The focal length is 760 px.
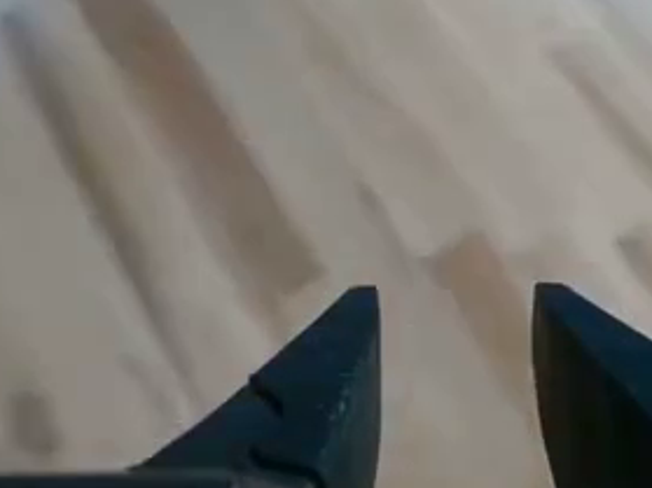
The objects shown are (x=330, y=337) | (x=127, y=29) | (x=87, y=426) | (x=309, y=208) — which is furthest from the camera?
(x=127, y=29)

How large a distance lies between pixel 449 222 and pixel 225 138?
0.420ft

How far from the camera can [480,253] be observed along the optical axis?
38.8 cm

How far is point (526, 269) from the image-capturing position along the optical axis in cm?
38.5

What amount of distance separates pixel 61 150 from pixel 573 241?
273 mm

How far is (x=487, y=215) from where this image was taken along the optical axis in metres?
0.394

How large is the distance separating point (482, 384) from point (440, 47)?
19.1 centimetres

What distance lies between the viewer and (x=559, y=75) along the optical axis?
0.421 meters

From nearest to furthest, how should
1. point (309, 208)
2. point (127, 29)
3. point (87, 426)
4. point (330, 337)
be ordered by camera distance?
1. point (330, 337)
2. point (87, 426)
3. point (309, 208)
4. point (127, 29)

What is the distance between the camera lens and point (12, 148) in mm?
411

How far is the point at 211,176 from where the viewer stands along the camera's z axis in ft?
1.327

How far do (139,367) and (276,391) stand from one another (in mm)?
313

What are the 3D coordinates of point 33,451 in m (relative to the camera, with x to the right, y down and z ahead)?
(-0.131, 0.093, 0.362)

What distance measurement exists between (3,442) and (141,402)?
0.204 ft

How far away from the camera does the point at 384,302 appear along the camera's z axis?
1.250 ft

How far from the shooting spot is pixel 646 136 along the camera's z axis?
0.407 metres

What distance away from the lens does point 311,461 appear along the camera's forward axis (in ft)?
0.201

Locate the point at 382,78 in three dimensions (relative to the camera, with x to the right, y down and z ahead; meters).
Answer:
(0.033, -0.094, 0.422)

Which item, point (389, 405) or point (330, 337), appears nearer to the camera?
point (330, 337)

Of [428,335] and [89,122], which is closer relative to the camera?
[428,335]

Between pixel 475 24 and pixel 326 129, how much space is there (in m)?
0.112

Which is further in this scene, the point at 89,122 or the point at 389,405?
the point at 89,122

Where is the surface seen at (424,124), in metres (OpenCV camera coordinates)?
(0.055, -0.066, 0.412)
